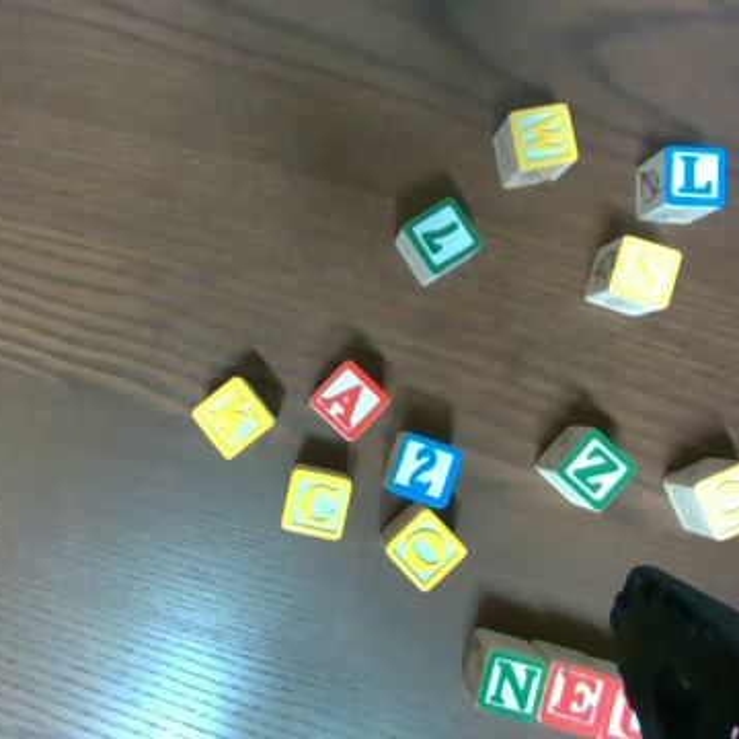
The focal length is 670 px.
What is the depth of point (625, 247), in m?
0.33
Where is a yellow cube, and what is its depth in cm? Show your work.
Pixel: (232, 417)
Endpoints: (213, 392), (252, 440)
Size in pixels = √((252 − 213)² + (440 − 392)²) = 62 px
Physical size ≈ 3.0 cm
Distance from the camera = focal length × physical size ÷ size in pixels = 670 × 3.0 ÷ 62 = 32.4 cm
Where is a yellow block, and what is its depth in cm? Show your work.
Pixel: (319, 489)
Endpoints: (311, 533), (323, 471)
Size in pixels = √((323 − 311)² + (533 − 471)²) = 63 px
Physical size ≈ 3.1 cm
Distance from the camera = focal length × physical size ÷ size in pixels = 670 × 3.1 ÷ 63 = 33.0 cm
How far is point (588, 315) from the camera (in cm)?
35.6
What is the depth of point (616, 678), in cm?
31.7
